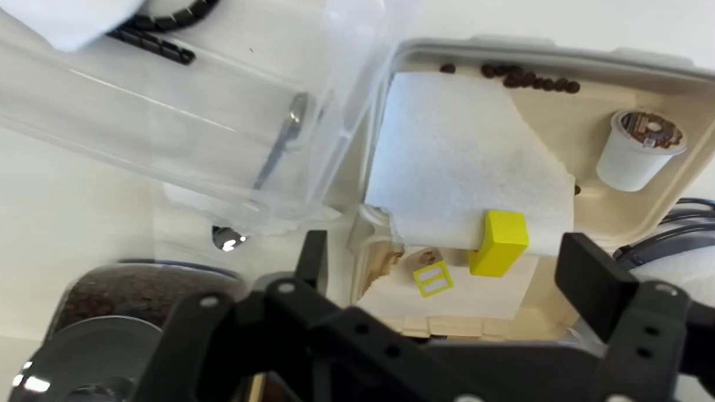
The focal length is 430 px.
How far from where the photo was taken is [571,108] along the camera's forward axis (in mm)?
320

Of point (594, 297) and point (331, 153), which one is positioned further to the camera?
point (331, 153)

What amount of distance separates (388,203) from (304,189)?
3.05 inches

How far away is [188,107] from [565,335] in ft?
1.369

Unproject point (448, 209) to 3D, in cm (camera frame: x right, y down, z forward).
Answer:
(7.4, 0.7, 34.6)

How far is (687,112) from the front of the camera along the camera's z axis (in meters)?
0.299

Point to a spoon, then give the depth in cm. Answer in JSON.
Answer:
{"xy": [278, 143], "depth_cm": 34.1}

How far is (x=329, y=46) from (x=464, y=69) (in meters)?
0.096

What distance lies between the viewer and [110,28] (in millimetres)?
266

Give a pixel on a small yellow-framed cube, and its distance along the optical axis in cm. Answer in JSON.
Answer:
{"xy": [433, 278], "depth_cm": 41.6}

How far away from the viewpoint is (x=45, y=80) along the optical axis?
31.4 cm

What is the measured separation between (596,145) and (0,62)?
44.6cm

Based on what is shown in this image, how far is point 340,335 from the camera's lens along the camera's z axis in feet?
0.289

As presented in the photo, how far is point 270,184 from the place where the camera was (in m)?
0.365

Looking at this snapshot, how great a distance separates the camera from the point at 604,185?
0.363 metres

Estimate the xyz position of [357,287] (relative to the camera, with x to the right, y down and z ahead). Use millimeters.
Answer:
(0, 82, 402)

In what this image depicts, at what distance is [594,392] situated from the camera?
0.236 ft

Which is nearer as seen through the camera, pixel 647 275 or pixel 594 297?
pixel 594 297

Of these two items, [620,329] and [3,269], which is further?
[3,269]
